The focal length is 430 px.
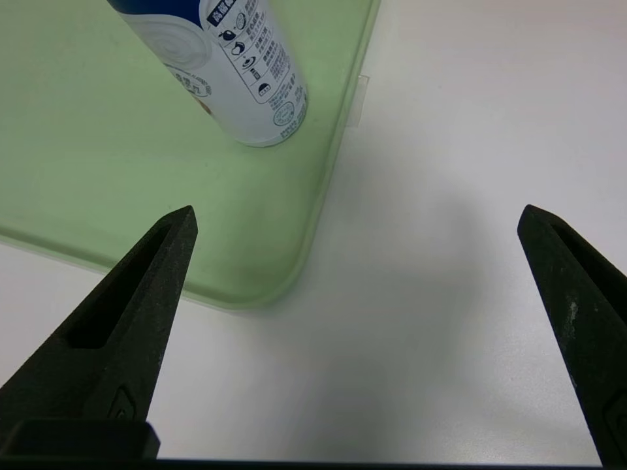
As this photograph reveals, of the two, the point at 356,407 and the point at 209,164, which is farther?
the point at 209,164

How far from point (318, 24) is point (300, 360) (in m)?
0.18

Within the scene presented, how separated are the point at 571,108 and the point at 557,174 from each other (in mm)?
35

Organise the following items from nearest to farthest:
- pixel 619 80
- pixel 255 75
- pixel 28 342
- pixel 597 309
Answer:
pixel 597 309, pixel 255 75, pixel 619 80, pixel 28 342

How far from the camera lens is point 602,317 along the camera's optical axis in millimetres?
79

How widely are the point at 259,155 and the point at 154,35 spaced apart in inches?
3.72

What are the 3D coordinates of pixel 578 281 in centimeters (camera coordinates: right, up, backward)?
(5.6, -1.0, -8.8)

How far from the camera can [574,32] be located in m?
0.21

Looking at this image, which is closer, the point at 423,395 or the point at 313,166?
the point at 423,395

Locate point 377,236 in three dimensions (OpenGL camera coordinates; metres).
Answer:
(0.031, -0.001, -0.208)

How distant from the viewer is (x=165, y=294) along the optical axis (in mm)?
98

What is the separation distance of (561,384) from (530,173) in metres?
0.10

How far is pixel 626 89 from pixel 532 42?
49 mm

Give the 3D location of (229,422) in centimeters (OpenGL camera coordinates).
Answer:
(-4.0, -9.0, -20.3)

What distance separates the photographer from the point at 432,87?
8.65 inches

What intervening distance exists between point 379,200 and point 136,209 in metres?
0.14

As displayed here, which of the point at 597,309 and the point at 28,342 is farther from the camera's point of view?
the point at 28,342

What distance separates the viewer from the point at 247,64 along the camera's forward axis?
0.544 ft

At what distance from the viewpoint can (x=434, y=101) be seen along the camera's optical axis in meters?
0.22

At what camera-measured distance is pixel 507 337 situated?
0.603 feet

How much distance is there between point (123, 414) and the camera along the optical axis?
0.07 m

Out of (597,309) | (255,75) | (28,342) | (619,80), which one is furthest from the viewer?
(28,342)

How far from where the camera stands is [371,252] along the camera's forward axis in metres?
0.21
